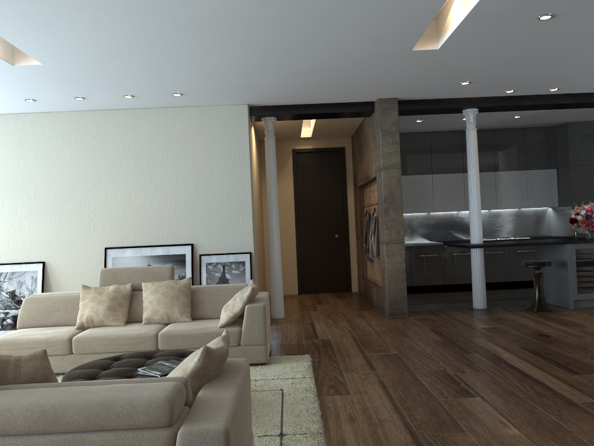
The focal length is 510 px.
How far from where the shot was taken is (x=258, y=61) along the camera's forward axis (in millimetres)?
5265

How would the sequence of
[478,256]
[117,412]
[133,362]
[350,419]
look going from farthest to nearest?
[478,256] > [133,362] > [350,419] > [117,412]

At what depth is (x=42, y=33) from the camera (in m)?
4.30

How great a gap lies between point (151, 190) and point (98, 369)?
3.67 metres

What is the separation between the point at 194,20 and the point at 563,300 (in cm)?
616

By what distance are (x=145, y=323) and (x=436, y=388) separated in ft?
9.26

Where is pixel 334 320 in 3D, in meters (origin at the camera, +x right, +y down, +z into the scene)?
(0.52, 1.33, 7.00)

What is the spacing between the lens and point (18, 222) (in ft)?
22.7

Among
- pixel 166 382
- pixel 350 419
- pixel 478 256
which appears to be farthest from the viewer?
pixel 478 256

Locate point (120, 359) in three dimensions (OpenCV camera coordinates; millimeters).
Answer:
(-1341, 1037, 3906)

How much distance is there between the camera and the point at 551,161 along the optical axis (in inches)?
385

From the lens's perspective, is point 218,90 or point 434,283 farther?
point 434,283

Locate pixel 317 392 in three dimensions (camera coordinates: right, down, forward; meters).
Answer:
(0.16, 1.31, 3.98)

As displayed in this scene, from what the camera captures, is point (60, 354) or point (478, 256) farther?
point (478, 256)

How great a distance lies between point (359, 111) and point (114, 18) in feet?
13.1

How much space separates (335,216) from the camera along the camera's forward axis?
32.8 ft

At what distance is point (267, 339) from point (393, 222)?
286cm

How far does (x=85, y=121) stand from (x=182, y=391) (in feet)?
19.3

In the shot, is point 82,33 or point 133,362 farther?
point 82,33

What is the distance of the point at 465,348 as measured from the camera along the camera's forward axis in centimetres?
515

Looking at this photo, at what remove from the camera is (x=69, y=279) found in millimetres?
6920

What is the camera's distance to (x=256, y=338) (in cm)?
476

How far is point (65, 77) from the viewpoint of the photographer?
5.49m
